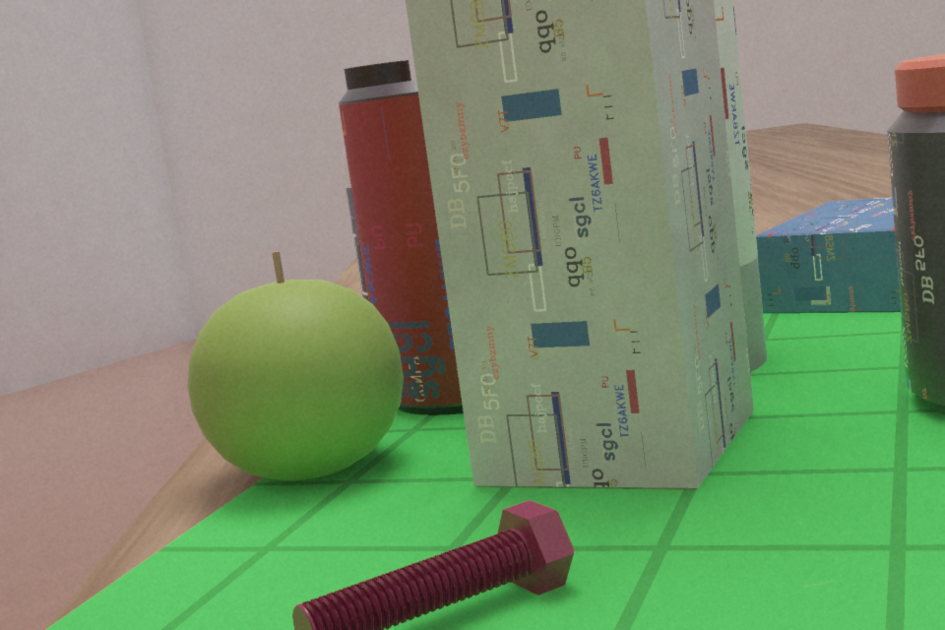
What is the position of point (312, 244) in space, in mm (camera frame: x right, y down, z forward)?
(-515, -227, 4057)

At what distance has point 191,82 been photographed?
14.014 feet

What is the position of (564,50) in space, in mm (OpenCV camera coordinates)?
(25, -71, 336)

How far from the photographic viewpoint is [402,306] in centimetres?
45.9

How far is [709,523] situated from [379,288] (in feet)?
0.60

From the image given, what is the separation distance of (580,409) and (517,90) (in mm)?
91

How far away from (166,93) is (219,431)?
418.2 cm

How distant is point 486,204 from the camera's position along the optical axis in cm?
35.5

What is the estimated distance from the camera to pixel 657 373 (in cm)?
34.6

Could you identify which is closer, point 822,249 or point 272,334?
point 272,334

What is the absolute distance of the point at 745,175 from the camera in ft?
1.52

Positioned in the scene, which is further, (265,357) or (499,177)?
(265,357)

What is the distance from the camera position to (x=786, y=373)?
459mm

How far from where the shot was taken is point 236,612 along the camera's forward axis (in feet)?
1.01

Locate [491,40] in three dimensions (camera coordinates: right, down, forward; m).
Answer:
(0.005, -0.075, 0.344)

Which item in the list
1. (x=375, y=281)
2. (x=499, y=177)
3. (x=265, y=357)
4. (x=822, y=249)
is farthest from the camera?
(x=822, y=249)

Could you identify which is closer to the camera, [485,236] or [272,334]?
[485,236]

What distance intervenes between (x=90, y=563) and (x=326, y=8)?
6.634 feet

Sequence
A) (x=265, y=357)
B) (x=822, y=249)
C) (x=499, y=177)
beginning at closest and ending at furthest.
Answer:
(x=499, y=177), (x=265, y=357), (x=822, y=249)

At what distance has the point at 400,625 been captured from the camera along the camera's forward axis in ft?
0.94

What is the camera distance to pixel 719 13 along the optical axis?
0.45 m

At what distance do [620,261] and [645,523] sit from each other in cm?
7.0
